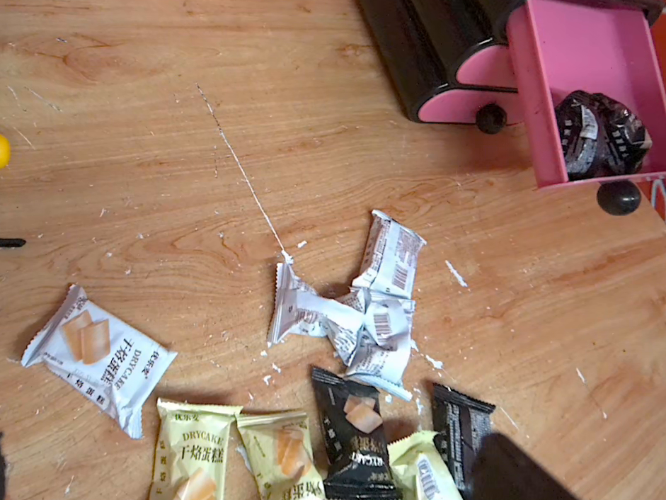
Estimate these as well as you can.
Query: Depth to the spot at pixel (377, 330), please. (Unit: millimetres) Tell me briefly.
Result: It's roughly 387 millimeters from the lens.
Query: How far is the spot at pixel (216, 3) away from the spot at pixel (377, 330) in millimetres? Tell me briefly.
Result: About 349 millimeters, straight-line.
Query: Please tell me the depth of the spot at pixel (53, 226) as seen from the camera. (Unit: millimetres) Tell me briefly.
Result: It's 304 millimeters away.
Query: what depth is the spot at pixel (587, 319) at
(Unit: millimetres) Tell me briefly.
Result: Estimated at 547 millimeters.
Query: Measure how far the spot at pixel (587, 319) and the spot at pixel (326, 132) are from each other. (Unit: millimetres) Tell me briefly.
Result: Just about 310 millimeters.
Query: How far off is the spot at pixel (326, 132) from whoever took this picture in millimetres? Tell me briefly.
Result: Its depth is about 474 millimeters.
